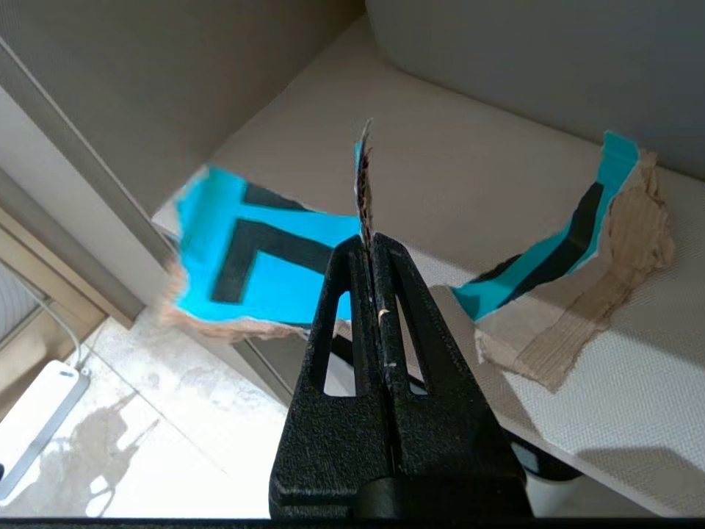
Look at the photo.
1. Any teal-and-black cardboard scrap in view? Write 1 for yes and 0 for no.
1
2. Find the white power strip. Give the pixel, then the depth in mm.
(40,411), 813 mm
